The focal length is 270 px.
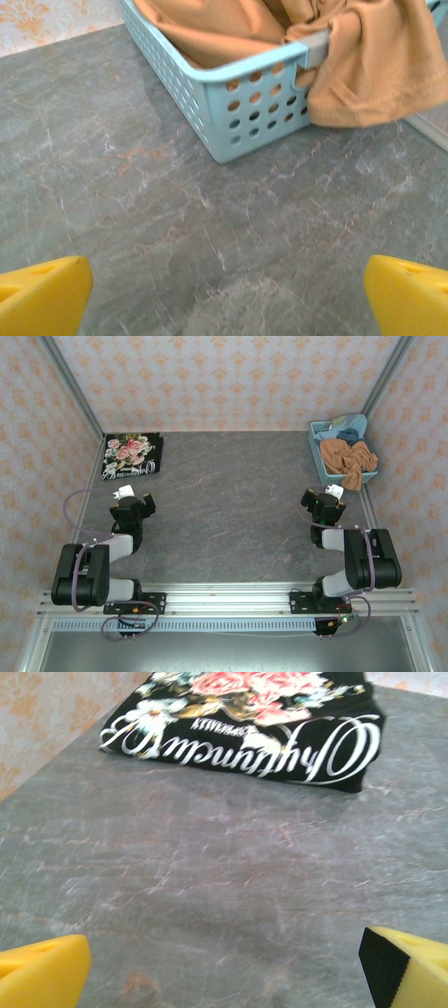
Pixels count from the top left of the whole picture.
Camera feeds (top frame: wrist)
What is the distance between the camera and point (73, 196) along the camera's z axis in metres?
0.202

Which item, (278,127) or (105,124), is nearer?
(278,127)

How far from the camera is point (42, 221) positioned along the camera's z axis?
190mm

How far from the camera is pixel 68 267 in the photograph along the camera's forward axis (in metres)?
0.081

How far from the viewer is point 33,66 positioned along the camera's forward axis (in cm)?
33.3

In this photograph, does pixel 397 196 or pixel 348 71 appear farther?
pixel 397 196

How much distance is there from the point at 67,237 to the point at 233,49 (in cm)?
16.4

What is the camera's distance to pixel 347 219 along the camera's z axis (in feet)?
0.562

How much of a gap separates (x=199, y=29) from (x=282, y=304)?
17.1 cm

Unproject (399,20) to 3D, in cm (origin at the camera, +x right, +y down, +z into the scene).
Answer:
(9.3, -7.8, 14.5)

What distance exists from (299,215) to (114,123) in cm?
18.1

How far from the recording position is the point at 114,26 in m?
0.383

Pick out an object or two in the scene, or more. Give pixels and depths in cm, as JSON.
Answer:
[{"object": "orange-brown t-shirt", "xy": [364, 63], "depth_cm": 15.1}, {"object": "basket", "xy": [245, 98], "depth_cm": 15.9}]

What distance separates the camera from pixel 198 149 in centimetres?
22.1

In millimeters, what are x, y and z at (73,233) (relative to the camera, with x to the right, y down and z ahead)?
(-103, 46, 182)

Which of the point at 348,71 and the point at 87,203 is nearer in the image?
the point at 348,71

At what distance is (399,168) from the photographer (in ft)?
0.631

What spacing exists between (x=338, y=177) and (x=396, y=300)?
0.401ft
